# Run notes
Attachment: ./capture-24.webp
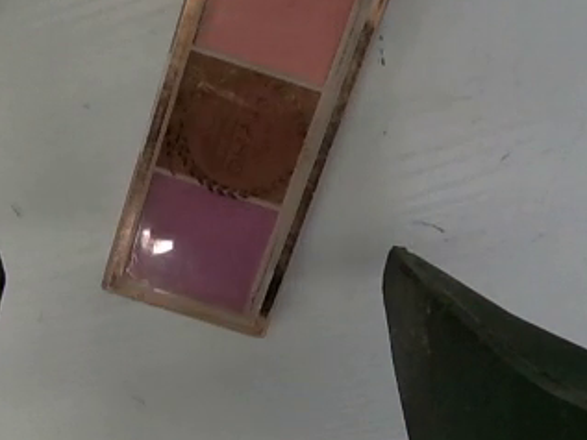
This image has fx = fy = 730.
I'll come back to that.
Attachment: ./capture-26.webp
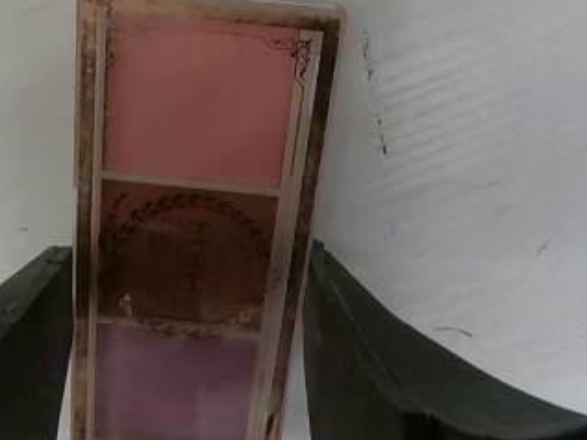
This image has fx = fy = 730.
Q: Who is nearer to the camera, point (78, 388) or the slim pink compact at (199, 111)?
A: the slim pink compact at (199, 111)
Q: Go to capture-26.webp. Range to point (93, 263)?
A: 0.14 metres
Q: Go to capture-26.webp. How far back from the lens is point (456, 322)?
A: 0.17 metres
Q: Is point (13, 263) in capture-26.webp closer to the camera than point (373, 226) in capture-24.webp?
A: yes
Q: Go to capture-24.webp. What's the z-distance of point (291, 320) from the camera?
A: 0.21 metres
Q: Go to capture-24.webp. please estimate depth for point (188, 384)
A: 0.21 metres
